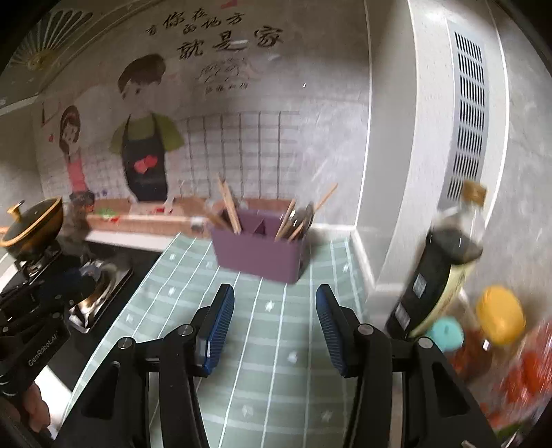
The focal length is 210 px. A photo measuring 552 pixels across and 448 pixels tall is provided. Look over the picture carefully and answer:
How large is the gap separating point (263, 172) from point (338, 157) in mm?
165

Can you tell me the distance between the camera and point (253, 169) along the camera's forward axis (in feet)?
1.462

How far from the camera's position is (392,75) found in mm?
219

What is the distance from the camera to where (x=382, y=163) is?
0.314m

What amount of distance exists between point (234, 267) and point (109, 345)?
11.91 inches

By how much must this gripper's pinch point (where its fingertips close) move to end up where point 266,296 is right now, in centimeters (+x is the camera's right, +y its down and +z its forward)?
(-1.7, 7.9, 25.4)

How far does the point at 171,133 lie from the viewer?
0.415m

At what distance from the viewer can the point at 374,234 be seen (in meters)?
0.355

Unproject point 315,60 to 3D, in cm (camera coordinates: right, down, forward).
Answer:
(7.9, -33.9, 30.6)

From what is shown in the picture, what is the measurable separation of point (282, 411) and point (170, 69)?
66.0 cm

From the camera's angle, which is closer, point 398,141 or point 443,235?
point 443,235

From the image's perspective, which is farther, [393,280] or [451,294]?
[393,280]

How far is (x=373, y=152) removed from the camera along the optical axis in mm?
355

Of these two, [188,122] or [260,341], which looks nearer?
[260,341]

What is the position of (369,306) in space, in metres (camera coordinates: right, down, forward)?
(0.162, 0.126, 0.325)

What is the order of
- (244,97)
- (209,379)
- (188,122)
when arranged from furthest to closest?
(188,122), (244,97), (209,379)

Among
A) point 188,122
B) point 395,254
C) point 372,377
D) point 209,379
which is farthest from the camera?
point 188,122

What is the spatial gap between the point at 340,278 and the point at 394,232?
167 millimetres

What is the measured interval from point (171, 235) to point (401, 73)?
0.632m

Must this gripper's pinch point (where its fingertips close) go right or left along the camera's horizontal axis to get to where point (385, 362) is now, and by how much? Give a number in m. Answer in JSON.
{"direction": "right", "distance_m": 0.036}

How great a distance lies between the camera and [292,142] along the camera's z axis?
406mm

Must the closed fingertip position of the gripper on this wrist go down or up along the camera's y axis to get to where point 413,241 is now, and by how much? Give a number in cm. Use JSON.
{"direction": "up", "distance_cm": 2.5}

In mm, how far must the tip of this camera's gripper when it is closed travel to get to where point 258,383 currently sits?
202

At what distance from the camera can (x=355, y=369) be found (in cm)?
6.2

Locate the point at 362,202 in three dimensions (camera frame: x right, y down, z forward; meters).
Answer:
(0.193, -0.070, 0.437)

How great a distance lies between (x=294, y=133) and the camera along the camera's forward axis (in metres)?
0.395

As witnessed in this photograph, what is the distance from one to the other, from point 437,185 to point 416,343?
0.825 feet
